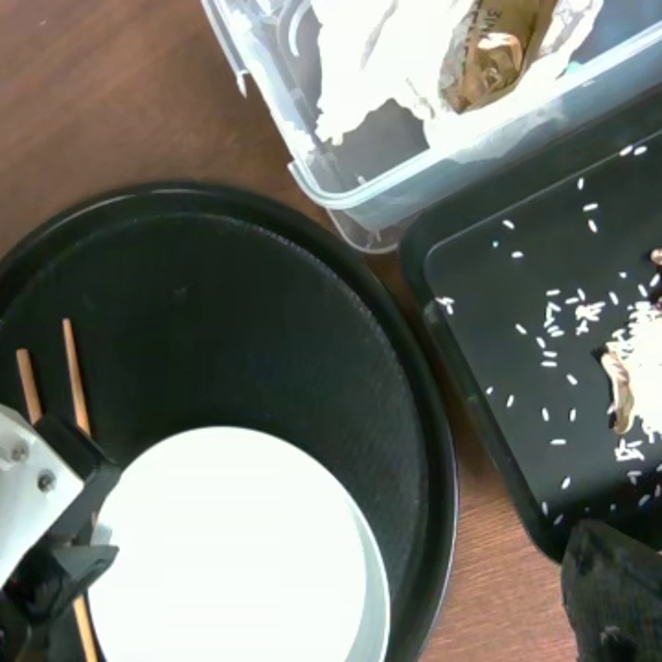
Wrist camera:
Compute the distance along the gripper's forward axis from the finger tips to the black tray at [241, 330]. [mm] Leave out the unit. 263
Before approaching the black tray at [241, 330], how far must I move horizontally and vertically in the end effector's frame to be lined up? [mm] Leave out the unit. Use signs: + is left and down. 23, 82
